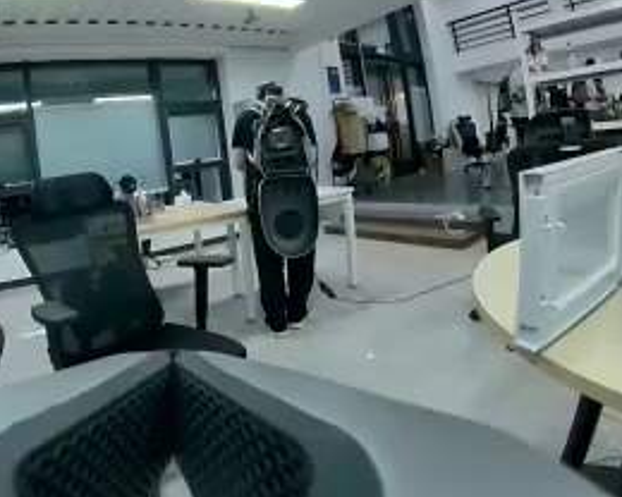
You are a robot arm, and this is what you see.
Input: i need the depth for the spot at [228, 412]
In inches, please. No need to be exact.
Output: The distance between the lens and the spot at [228, 412] is 3 in.
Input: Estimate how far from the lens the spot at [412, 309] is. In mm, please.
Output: From the viewpoint of this photo, the spot at [412, 309] is 2585 mm away.
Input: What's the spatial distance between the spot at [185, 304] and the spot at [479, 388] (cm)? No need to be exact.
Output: The straight-line distance between the spot at [185, 304] and the spot at [479, 388] is 199 cm.
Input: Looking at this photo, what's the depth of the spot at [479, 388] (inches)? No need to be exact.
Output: The camera is separated from the spot at [479, 388] by 68 in.
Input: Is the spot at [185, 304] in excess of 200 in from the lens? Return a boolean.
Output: False
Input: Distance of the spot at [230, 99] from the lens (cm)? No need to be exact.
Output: The spot at [230, 99] sits 443 cm from the camera.
